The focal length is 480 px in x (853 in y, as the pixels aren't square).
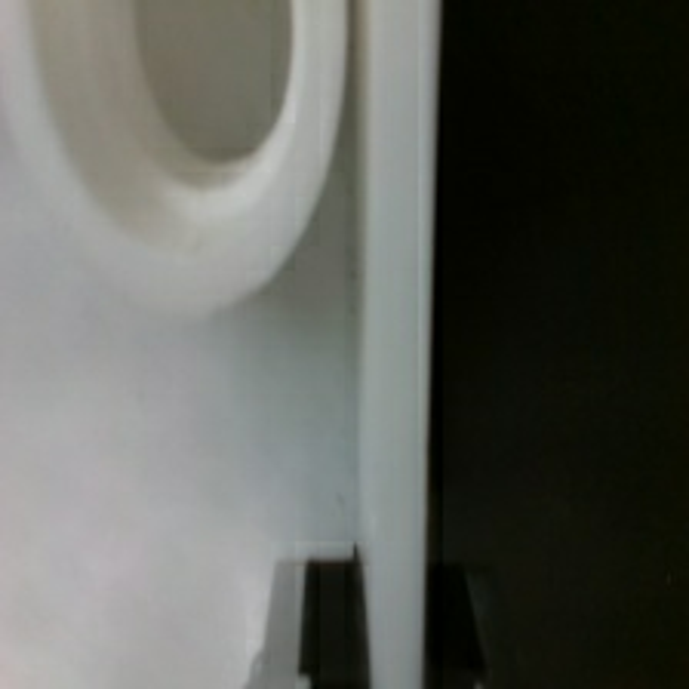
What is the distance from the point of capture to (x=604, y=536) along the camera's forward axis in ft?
0.36

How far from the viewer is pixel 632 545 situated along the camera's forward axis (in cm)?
11.0
